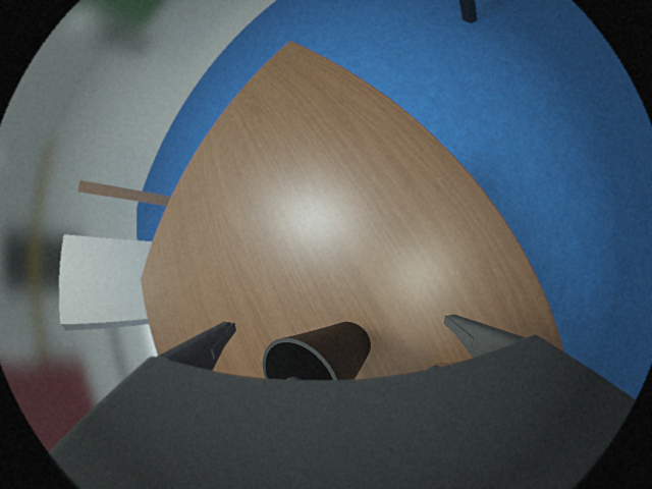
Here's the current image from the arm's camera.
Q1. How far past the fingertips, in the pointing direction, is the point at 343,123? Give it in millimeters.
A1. ~144 millimetres

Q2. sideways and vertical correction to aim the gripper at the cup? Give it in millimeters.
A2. left: 7 millimetres, down: 32 millimetres

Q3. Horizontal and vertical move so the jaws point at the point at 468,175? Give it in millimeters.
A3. right: 118 millimetres, up: 94 millimetres

